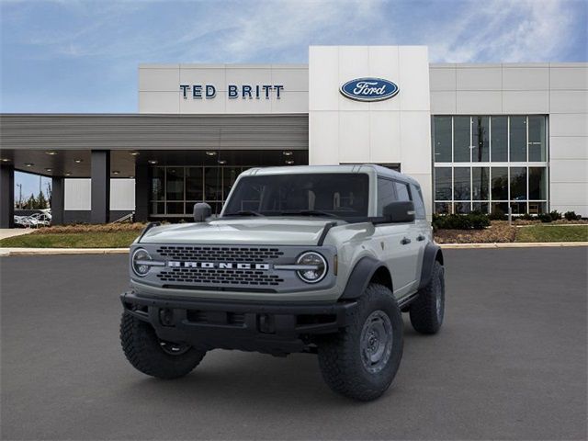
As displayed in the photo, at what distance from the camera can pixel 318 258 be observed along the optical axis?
3.80 m

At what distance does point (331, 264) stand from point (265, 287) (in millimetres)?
517

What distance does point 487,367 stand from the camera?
5164 millimetres

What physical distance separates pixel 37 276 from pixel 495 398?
39.1 feet

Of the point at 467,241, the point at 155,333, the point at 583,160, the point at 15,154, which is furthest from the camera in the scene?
the point at 583,160

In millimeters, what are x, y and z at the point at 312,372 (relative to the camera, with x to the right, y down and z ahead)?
(183, 1479, 5074)

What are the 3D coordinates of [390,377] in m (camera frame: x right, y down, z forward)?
(0.80, 1.30, 4.33)

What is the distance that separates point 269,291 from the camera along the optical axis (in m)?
3.84

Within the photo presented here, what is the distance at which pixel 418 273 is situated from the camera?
6.03 m

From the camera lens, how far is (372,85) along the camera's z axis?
25.4 m

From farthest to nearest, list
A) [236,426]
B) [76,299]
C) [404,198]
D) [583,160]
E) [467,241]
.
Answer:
1. [583,160]
2. [467,241]
3. [76,299]
4. [404,198]
5. [236,426]

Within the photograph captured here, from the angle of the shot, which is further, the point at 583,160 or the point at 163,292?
the point at 583,160

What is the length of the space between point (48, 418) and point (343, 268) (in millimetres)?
2497

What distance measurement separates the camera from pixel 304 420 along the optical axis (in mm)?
3881

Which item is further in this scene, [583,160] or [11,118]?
[583,160]

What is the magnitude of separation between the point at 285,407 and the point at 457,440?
1.33 m

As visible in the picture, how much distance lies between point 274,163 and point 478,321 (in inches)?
1000

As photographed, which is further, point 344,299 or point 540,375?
point 540,375

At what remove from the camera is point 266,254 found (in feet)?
12.7

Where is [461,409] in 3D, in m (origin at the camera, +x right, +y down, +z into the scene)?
(1.30, 1.46, 4.05)

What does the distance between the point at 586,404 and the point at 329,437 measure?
2.16m

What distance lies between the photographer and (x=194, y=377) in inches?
195

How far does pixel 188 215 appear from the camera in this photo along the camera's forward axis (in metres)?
33.6
